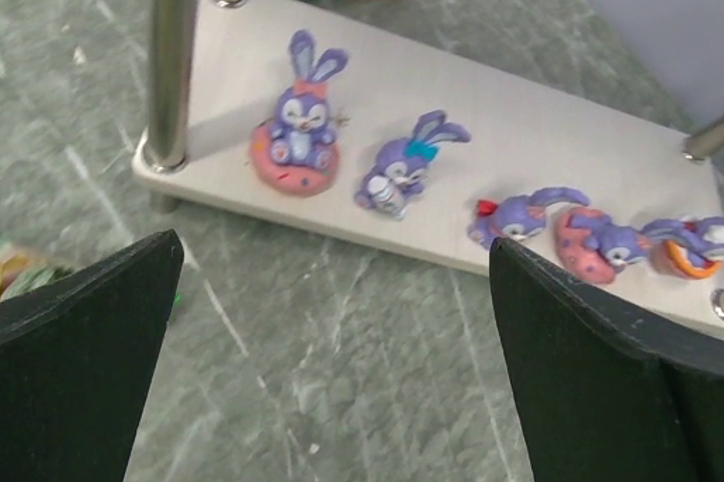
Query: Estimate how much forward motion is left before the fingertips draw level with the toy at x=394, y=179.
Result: The axial distance from the jaws to the toy at x=394, y=179 is 0.155 m.
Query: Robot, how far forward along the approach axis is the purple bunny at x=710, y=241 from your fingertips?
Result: The purple bunny at x=710, y=241 lies ahead of the gripper tips, along the gripper axis, by 0.137 m.
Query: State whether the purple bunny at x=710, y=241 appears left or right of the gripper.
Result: Relative to the end effector, the purple bunny at x=710, y=241 falls on the right.
